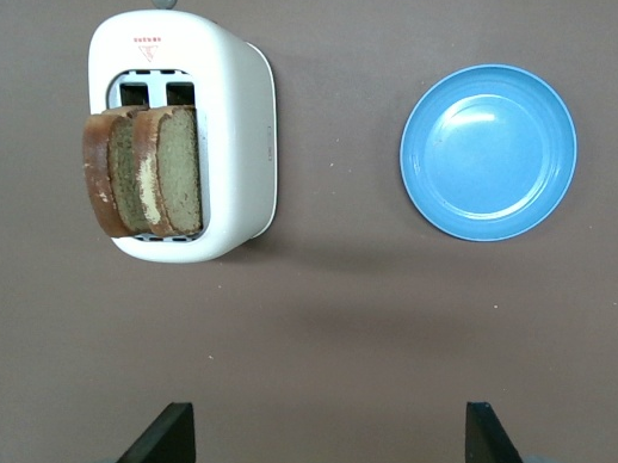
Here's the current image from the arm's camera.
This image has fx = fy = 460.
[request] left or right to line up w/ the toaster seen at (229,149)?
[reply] left
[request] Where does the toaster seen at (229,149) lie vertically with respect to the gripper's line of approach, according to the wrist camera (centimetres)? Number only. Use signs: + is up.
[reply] 11.8
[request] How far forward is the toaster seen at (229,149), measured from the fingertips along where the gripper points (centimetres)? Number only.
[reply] 25.6
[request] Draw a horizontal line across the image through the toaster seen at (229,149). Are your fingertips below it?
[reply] yes
